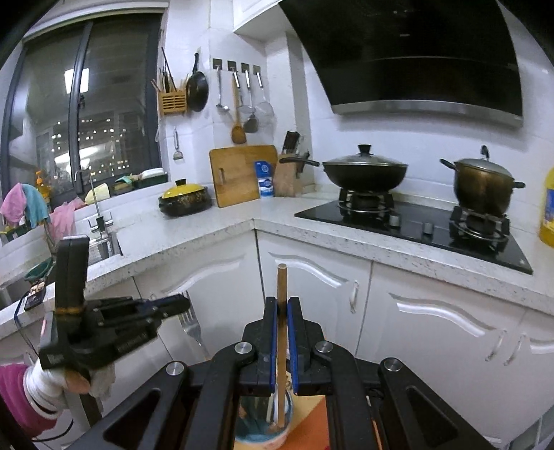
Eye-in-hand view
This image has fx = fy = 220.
| which farther the point at <241, 194> vs the thin metal fork | point at <241, 194> |
| the point at <436, 311> ↔ the point at <150, 405> distance (inches) | 22.7 |
